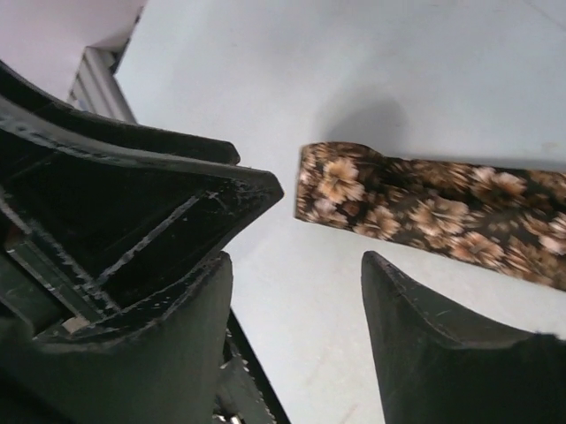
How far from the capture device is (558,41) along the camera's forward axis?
0.568 feet

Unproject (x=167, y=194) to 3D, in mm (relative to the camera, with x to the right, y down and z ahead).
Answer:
(-42, -6, 140)

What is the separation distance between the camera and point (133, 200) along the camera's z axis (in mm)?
134

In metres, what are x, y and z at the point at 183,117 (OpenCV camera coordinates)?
(-0.095, -0.090, 0.366)

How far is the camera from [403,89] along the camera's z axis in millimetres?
224

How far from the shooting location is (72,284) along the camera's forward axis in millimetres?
121

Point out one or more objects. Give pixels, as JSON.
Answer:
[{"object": "tie", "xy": [467, 216]}]

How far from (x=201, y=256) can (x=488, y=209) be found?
0.140m

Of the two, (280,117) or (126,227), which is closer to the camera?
(126,227)

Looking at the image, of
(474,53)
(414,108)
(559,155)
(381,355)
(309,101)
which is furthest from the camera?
(309,101)

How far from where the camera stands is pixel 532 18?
179 millimetres

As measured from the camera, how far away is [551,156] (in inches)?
7.05

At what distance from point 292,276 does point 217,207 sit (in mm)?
156

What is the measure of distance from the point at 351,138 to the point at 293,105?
0.056 meters

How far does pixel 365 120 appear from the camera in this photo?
242mm

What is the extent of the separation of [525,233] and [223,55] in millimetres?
263

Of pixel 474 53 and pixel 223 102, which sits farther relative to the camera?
pixel 223 102

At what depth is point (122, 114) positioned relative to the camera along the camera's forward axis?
0.439 m
